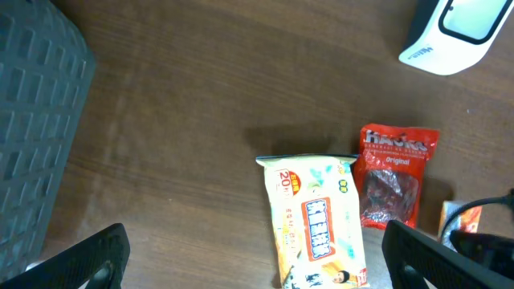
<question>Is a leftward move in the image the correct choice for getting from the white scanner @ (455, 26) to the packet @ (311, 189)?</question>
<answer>Yes</answer>
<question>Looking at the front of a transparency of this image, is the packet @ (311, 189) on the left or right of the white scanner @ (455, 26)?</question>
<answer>Left</answer>
